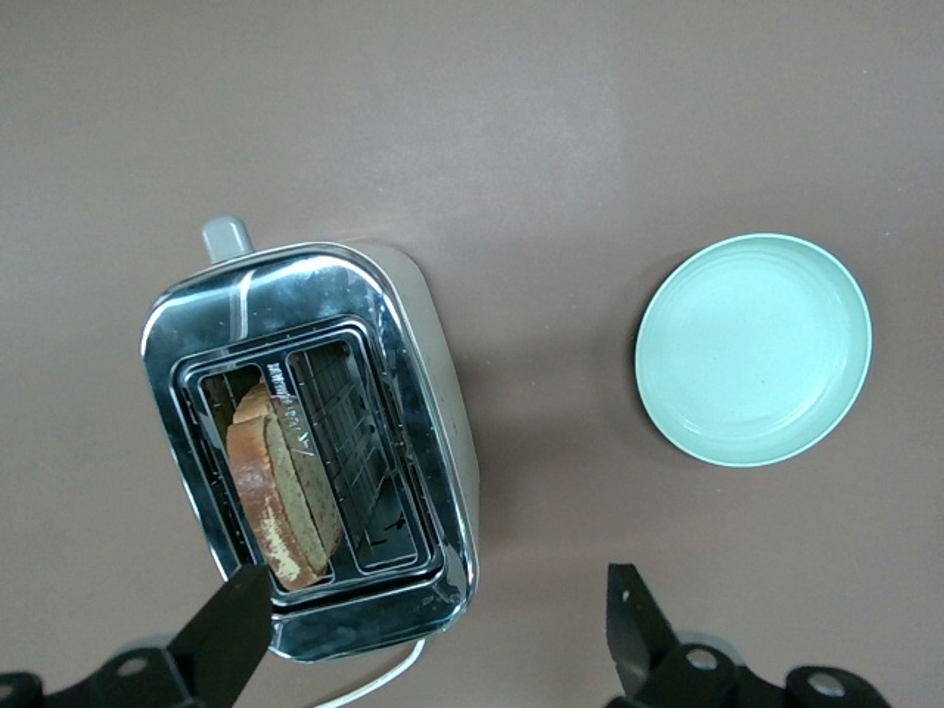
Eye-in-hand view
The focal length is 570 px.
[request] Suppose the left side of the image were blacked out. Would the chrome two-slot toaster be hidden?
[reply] Yes.
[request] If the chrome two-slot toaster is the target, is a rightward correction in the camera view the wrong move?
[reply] Yes.
